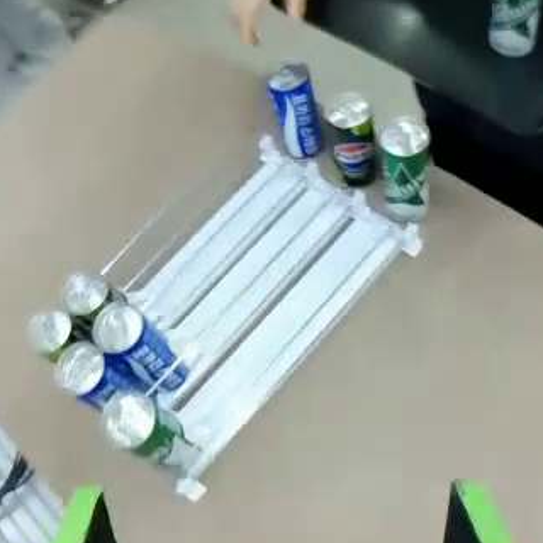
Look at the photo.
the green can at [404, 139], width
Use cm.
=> 4.8
